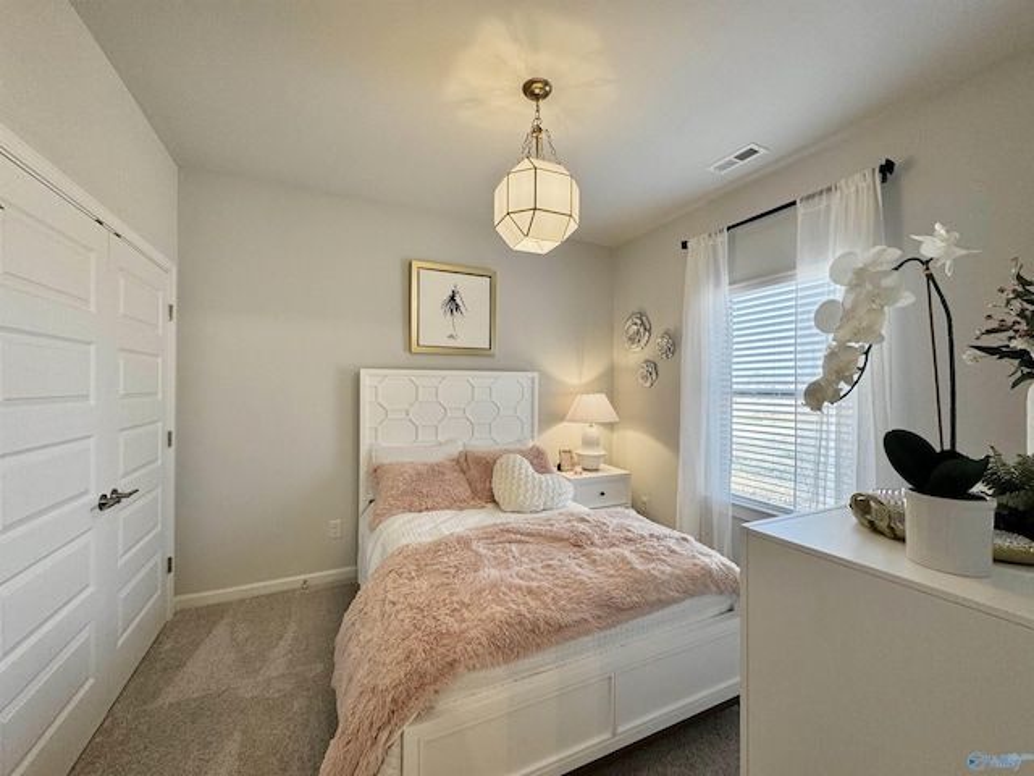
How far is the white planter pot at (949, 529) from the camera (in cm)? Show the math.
Endpoints: (905, 534), (993, 534)
True span ~ 13.6 cm
Apparent span = 993 - 905 = 88 px
Focal length ~ 410 px
Depth = focal length * true span / apparent span = 410 * 13.6 / 88 = 63.4 cm
